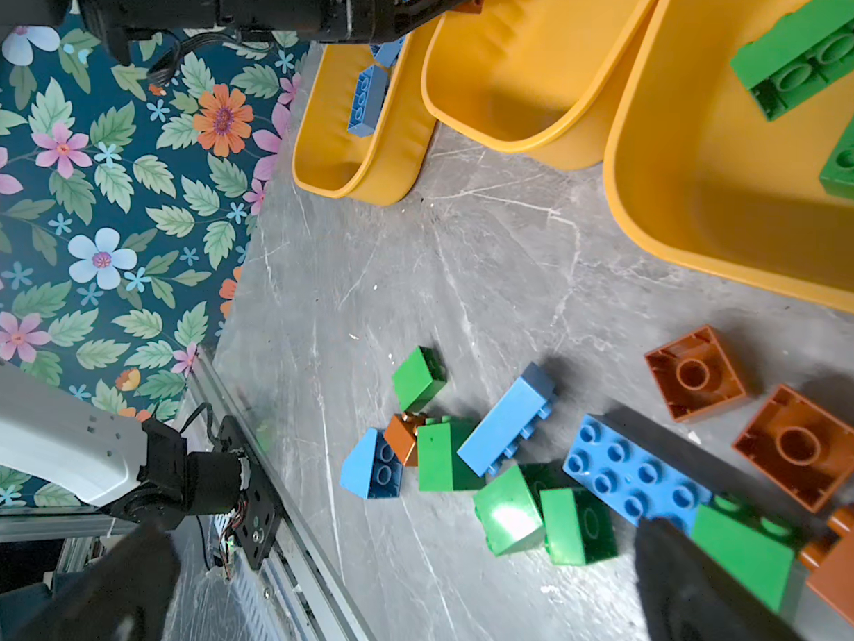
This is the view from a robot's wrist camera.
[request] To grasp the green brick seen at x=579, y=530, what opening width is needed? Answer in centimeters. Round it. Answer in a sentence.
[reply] To grasp the green brick seen at x=579, y=530, the gripper must open about 4 cm.
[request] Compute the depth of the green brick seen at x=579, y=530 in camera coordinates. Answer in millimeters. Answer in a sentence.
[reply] The green brick seen at x=579, y=530 has a depth from the camera of 224 mm.
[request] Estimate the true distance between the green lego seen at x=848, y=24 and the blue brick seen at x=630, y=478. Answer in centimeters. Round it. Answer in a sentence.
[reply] The Euclidean distance from the green lego seen at x=848, y=24 to the blue brick seen at x=630, y=478 measures 20 cm.
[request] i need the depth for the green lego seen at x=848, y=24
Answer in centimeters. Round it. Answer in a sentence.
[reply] The depth of the green lego seen at x=848, y=24 is 19 cm.
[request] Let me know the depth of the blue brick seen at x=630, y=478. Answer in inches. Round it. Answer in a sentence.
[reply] The blue brick seen at x=630, y=478 sits 9 in from the camera.
